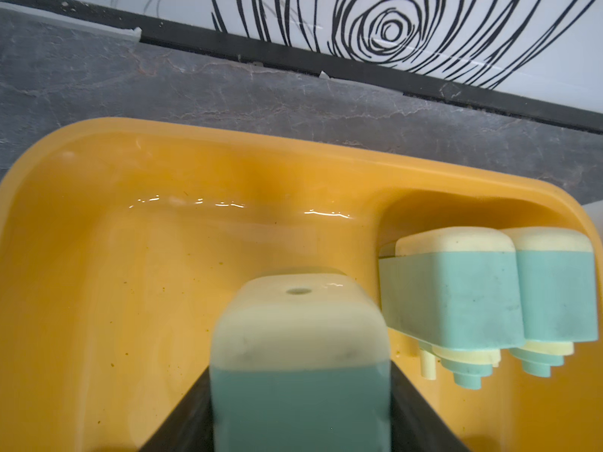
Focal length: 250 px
the spot at pixel column 524, row 254 → the spot at pixel column 352, row 40 length (cm): 22.5
measured depth of the spot at pixel column 352, row 40 (cm): 24.7
more distant of the spot at pixel column 56, row 86 / the spot at pixel column 524, row 254: spot at pixel column 56, row 86
